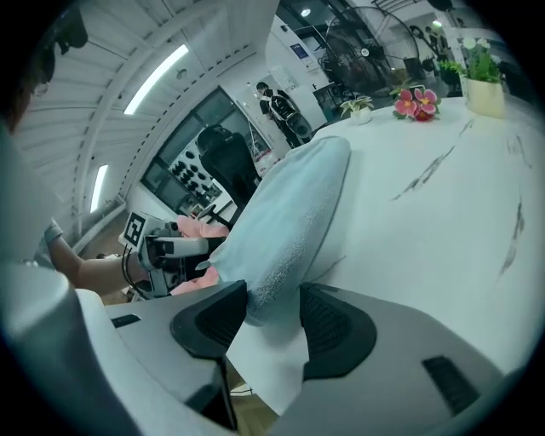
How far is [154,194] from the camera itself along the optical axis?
314.0 cm

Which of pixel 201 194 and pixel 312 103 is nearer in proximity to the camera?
pixel 312 103

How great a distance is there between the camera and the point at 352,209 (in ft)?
0.453

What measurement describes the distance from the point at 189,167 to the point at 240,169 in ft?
10.489

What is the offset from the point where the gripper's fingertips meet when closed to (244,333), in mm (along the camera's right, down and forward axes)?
(-24, 69, 5)

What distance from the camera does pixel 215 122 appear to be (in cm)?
264.6

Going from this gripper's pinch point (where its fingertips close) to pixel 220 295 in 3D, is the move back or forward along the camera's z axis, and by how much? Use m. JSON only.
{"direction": "back", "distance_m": 0.039}

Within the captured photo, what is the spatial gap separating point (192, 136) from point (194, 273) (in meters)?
3.933

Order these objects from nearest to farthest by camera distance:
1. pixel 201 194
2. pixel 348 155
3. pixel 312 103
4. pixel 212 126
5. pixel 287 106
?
pixel 348 155
pixel 212 126
pixel 287 106
pixel 312 103
pixel 201 194

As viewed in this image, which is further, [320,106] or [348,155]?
[320,106]

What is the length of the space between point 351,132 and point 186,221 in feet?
4.566

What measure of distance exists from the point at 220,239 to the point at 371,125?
0.447 metres

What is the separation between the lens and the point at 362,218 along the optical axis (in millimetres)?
123

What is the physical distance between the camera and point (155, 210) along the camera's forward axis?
3.122 metres

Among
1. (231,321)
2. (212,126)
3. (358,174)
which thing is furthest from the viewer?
(212,126)

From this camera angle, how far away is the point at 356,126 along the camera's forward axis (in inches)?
11.26

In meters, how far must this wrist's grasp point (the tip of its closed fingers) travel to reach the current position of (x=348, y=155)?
0.248

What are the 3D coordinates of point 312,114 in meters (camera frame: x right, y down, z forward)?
(0.855, -2.303, 2.250)

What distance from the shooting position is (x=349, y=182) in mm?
167

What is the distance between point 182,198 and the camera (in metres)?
3.466

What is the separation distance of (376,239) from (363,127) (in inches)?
13.69

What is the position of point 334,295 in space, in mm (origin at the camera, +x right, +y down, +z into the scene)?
(36, 44, 66)

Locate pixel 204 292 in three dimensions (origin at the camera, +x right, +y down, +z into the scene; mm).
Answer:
(-43, 45, 69)

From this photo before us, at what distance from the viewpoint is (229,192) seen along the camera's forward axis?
846 mm

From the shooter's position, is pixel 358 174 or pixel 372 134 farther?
pixel 372 134

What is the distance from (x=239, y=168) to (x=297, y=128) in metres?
1.661

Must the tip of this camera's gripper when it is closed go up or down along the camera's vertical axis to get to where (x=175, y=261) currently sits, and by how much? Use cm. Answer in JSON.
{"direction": "down", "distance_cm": 2.5}
